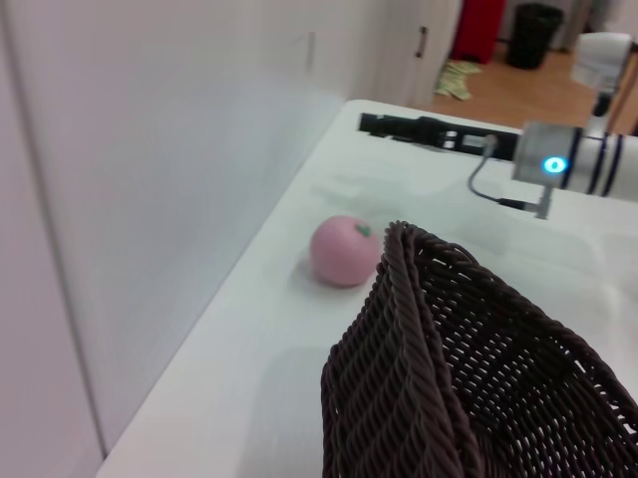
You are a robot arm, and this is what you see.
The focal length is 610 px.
<question>Camera distance of the surface at x=59, y=319? Reply in plain English.</question>
<answer>The surface at x=59, y=319 has a depth from the camera of 306 mm.</answer>
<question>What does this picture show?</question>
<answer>A dark woven basket and a round pink fruit-like object sit on a white table, with part of a robot arm in the background.</answer>
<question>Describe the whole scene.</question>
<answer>A white table stands beside a pale upright panel, with a dark brown woven basket in the foreground and a round pink object behind it. A white and black robot arm with a glowing blue light reaches in from the right. Beyond the table, a wooden-looking floor, a dark bin and something red are blurred in the background.</answer>
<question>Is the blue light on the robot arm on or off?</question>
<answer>It is on.</answer>
<question>Identify the one closer to the camera: the surface at x=69, y=86 or the peach at x=346, y=252. Reply in plain English.</question>
<answer>In the depth comparison of the surface at x=69, y=86 and the peach at x=346, y=252, the closer one is the surface at x=69, y=86.</answer>
<question>For this photo, is the surface at x=31, y=257 or the surface at x=234, y=339 closer to the camera? Reply in plain English.</question>
<answer>The nearer to the camera, of the surface at x=31, y=257 and the surface at x=234, y=339, is the surface at x=31, y=257.</answer>
<question>From the peach at x=346, y=252, how far is the surface at x=218, y=396? Reply in plain English.</question>
<answer>A string stretched from the peach at x=346, y=252 to the surface at x=218, y=396 would measure 160 mm.</answer>
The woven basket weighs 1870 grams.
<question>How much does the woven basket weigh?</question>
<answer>The woven basket weighs 1870 grams.</answer>
